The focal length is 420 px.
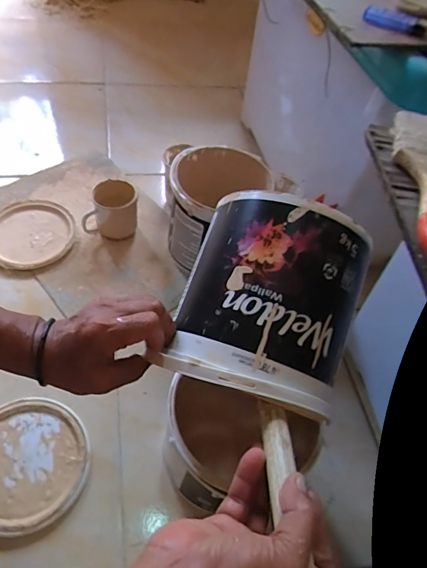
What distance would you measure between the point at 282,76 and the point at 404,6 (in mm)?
327

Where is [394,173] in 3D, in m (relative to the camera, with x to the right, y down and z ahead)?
(0.172, -0.106, 0.409)

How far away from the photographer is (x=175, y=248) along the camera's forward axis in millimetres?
790

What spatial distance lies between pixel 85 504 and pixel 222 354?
37.2 centimetres

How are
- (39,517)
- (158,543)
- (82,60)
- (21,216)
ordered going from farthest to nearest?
(82,60), (21,216), (39,517), (158,543)

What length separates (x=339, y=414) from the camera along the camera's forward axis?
70.7 centimetres

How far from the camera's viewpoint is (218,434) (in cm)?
52.7

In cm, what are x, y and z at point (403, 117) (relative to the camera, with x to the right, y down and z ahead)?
(19.8, -17.4, 44.7)

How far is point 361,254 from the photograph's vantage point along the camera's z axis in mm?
409

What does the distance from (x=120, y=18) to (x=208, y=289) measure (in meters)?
1.387

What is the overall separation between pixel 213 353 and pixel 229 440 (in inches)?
8.05

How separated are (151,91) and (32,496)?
1.059 metres

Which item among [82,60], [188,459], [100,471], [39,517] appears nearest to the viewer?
[188,459]

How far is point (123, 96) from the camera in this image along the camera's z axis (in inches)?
45.24

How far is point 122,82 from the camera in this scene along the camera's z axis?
119.6 centimetres

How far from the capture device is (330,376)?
0.389 metres

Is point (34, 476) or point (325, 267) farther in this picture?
point (34, 476)

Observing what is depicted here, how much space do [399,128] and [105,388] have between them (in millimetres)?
387

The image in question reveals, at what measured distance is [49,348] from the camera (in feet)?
1.198

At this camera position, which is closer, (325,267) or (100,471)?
(325,267)

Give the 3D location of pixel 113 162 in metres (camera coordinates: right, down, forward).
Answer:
(-0.238, -0.289, 0.974)

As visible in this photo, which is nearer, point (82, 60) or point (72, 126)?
point (72, 126)

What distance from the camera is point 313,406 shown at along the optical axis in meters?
0.362
